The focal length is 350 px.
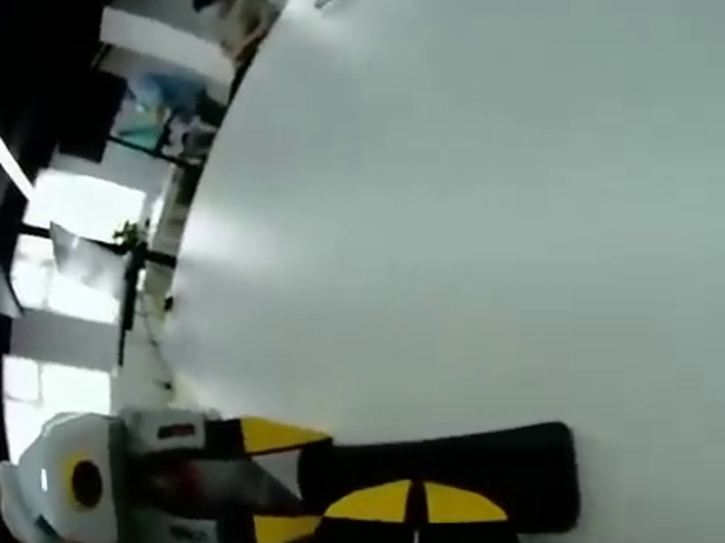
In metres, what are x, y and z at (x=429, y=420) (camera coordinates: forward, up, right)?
(0.140, -0.064, 0.028)

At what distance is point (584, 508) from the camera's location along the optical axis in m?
0.079

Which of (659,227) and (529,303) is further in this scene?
(529,303)

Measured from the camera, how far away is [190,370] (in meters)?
0.462

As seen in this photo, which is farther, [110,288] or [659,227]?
[110,288]

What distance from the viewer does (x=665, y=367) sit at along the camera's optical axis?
7.6cm

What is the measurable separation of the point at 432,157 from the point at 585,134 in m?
0.084

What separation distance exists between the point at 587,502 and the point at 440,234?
0.130 meters

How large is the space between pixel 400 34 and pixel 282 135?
182 mm

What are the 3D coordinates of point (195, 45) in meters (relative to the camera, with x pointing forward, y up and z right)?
(2.632, 2.205, -1.685)

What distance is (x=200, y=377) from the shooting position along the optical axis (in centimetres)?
41.2

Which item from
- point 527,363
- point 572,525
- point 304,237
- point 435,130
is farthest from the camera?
point 304,237

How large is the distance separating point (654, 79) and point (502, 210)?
0.095m

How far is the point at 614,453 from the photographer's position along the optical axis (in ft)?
0.262

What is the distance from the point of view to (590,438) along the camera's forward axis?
0.288 ft

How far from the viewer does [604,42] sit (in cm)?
11.3

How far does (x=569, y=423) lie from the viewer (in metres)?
0.095

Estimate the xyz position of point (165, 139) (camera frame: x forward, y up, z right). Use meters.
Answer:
(1.616, 0.736, -1.086)

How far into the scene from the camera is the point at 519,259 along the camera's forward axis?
128mm

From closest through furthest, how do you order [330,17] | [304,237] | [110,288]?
[304,237]
[330,17]
[110,288]

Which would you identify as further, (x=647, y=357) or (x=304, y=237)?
(x=304, y=237)

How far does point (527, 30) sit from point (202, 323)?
47.5 cm

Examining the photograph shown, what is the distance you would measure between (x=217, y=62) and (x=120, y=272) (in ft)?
10.256
